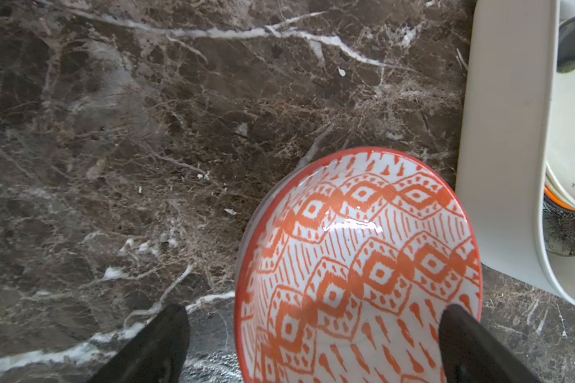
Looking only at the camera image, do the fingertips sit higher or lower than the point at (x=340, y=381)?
higher
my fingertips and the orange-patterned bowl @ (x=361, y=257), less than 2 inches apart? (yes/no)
no
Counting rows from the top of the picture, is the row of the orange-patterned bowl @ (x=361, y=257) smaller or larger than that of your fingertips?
smaller
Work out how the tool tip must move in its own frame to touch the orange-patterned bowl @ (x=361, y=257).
1.2 inches right / 1.5 inches down / 2.6 inches forward
